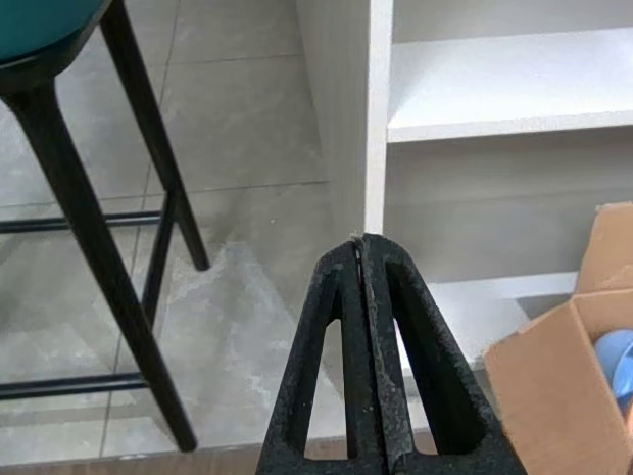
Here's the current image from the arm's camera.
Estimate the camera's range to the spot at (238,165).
54.7 in
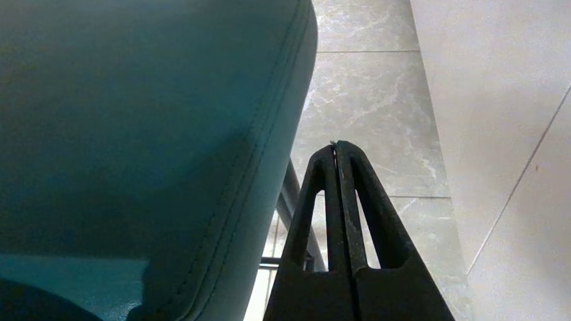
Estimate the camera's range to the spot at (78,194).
6.1 in
